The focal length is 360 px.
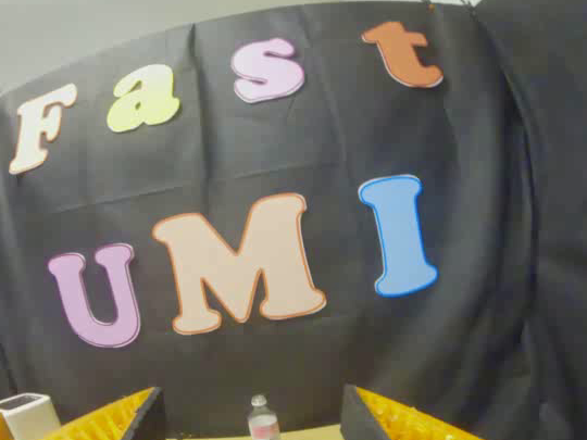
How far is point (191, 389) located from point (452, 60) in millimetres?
1234

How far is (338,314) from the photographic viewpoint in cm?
76.6

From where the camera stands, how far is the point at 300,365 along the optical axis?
2.453 ft

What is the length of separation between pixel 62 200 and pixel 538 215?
4.162 feet

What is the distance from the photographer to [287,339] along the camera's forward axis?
29.77 inches

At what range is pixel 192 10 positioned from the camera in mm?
928

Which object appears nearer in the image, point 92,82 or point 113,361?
point 113,361

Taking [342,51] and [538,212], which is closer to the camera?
[538,212]

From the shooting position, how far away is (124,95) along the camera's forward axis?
856 mm

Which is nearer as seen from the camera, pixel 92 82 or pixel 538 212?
pixel 538 212

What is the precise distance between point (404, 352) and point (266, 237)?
1.505 feet

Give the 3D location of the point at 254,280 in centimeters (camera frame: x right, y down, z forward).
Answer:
(-8.6, 15.6, 77.2)

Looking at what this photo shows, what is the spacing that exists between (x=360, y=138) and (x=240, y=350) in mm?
643

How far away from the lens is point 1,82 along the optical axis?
2.956ft

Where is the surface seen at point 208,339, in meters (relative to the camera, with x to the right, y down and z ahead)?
(-0.197, 0.318, 0.754)

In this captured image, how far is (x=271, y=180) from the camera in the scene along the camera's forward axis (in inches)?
31.94

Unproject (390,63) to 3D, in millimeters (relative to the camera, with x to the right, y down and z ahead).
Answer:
(280, -496, 857)

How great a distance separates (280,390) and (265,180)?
57.1 centimetres

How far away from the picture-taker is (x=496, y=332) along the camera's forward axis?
741mm

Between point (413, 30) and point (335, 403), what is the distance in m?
1.208

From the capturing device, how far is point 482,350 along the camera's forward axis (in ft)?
2.432
